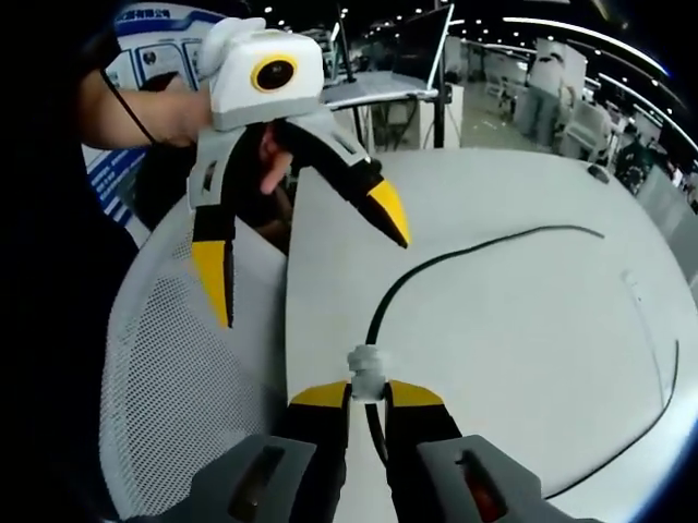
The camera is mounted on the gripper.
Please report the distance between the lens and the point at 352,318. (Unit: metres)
0.249 metres from the camera.

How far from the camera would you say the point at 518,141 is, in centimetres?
207.7 centimetres, roughly.

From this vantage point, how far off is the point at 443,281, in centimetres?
26.3 centimetres, roughly.

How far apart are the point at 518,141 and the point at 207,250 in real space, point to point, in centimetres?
About 333.6 centimetres.

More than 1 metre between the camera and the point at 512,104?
yes

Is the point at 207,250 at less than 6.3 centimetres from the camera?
no

